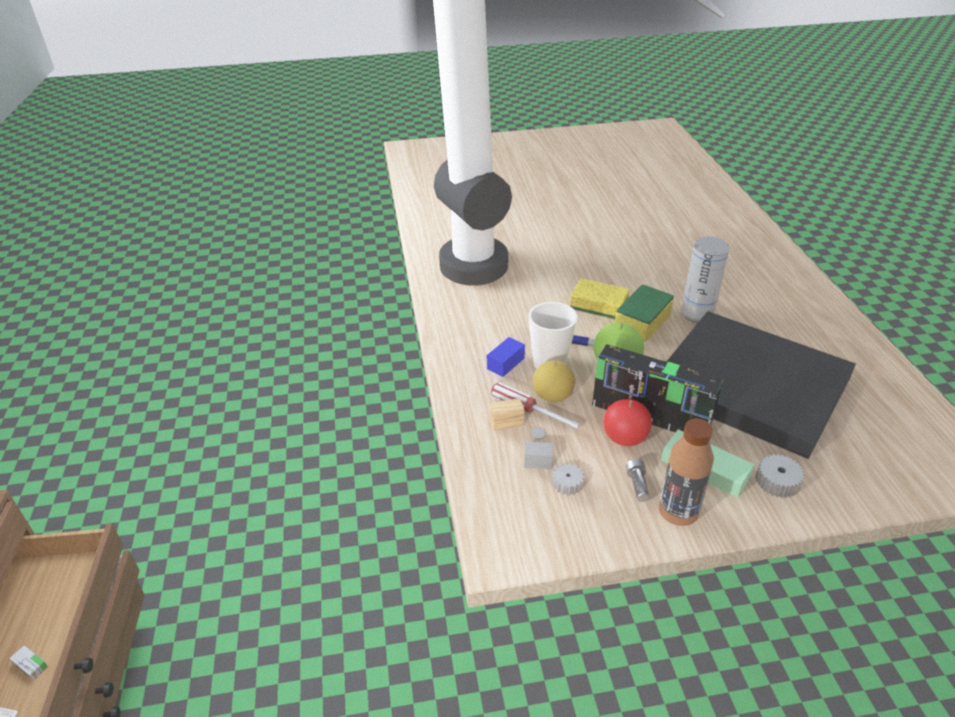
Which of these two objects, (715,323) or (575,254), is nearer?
(715,323)

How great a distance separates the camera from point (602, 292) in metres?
1.227

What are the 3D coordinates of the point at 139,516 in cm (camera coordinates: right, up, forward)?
(-92.6, -43.3, 204.5)

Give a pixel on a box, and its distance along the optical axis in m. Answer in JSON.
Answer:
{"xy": [656, 387], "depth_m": 0.987}

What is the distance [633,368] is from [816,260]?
235.1cm

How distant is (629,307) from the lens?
3.857ft

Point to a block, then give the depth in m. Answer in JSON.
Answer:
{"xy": [505, 356], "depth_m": 1.103}

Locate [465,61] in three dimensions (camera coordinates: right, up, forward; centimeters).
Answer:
(-1.7, 42.6, 107.3)

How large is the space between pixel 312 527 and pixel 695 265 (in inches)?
51.35

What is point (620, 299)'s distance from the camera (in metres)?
1.211

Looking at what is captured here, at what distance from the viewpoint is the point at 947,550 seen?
192.5 cm

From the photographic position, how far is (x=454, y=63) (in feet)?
3.528

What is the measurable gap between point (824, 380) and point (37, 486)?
208.2cm

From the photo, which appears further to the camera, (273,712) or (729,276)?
(273,712)

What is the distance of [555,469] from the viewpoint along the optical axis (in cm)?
94.9

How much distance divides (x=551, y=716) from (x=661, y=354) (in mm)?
915

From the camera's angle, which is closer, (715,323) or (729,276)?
(715,323)

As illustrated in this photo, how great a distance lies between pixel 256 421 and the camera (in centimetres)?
232.8

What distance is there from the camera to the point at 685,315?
120.9cm
